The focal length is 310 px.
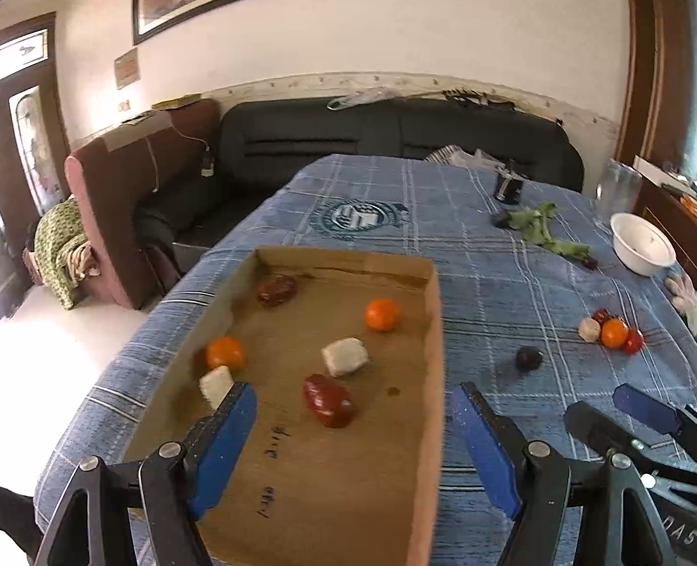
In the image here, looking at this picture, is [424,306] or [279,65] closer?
[424,306]

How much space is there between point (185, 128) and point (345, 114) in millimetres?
849

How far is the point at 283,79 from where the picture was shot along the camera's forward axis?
1.446m

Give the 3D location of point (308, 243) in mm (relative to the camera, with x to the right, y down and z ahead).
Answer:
(-55, -54, 419)

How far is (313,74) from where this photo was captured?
140.6 cm

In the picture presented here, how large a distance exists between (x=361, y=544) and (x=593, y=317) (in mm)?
335

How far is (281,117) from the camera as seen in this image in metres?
1.379

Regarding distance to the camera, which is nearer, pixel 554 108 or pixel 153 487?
pixel 153 487

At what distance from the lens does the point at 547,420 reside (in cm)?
20.7

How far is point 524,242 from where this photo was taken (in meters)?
0.431

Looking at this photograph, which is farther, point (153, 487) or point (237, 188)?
point (237, 188)

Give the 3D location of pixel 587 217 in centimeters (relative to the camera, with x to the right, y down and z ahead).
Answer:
(50.6, -14.8, 50.7)

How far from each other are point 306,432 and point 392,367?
0.303 feet

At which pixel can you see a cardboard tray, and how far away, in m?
[427, 366], 0.253 m

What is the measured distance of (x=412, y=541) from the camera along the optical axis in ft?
0.463

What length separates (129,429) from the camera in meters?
0.197

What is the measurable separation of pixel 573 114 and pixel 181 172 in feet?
6.764

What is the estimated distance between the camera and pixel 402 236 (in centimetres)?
43.0
